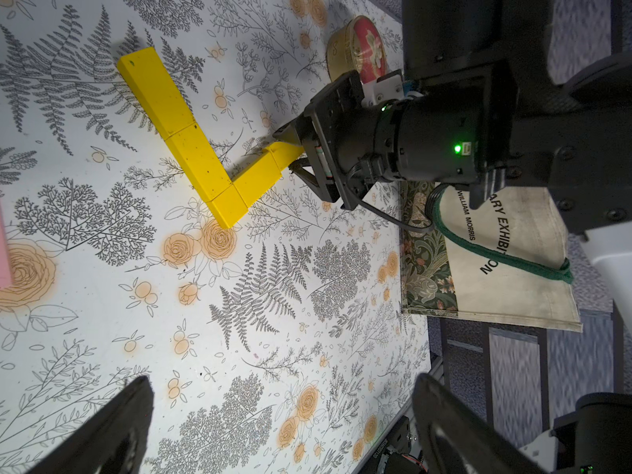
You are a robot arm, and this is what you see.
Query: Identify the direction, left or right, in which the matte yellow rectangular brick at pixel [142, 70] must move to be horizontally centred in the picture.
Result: Right.
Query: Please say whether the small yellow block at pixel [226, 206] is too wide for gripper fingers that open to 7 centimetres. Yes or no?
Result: No.
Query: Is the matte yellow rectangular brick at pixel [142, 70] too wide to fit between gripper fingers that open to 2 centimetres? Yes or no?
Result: Yes.
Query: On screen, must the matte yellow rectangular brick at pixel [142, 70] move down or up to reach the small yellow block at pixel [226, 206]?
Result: Down.
